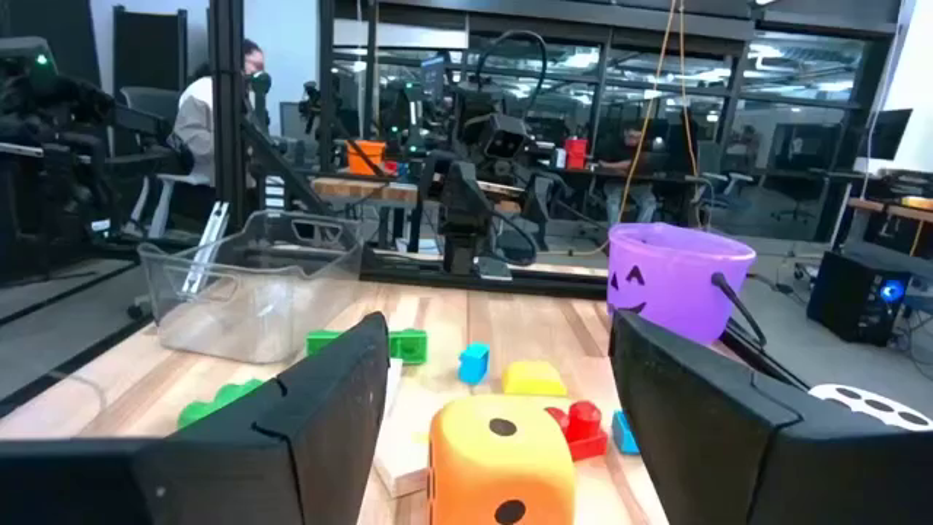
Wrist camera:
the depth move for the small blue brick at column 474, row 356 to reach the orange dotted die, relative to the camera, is closer
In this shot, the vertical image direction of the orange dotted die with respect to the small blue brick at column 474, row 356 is down.
